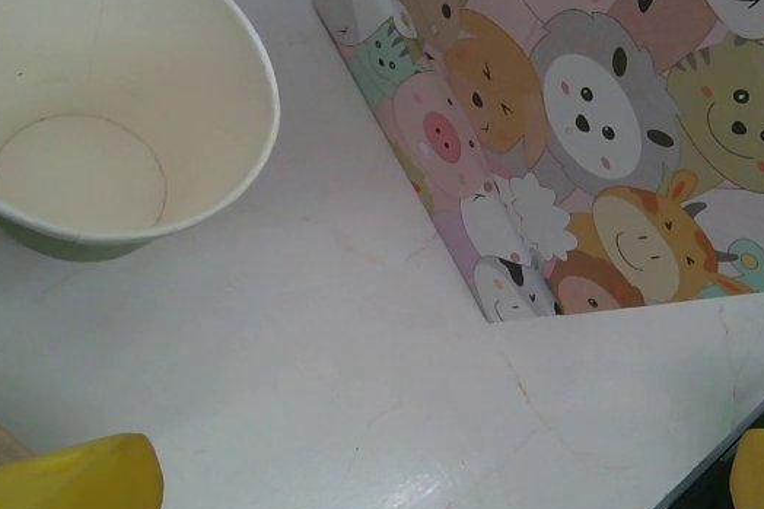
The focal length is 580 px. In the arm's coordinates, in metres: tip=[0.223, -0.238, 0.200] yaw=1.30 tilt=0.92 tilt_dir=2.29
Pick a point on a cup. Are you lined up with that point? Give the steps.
Cup: at (99, 89)
Going straight down, the gripper lands at: (185, 433)
Error right in the picture ≈ -0.053 m
Error up in the picture ≈ 0.128 m
Picture right, in the arm's axes = (cos(yaw), sin(yaw)) = (cos(1.30), sin(1.30)) = (0.267, 0.964)
Picture up, in the arm's axes = (-sin(yaw), cos(yaw)) = (-0.964, 0.267)
Move = error right × picture right + error up × picture up = -0.053 × (0.267, 0.964) + 0.128 × (-0.964, 0.267) = (-0.138, -0.017) m
Goal = tip + move = (0.223, -0.238) + (-0.138, -0.017) = (0.085, -0.255) m
Distance to move = √((-0.138)² + (-0.017)²) = 0.139 m
Lined up (within 0.02 m)? 0.139 ≥ 0.02, so no
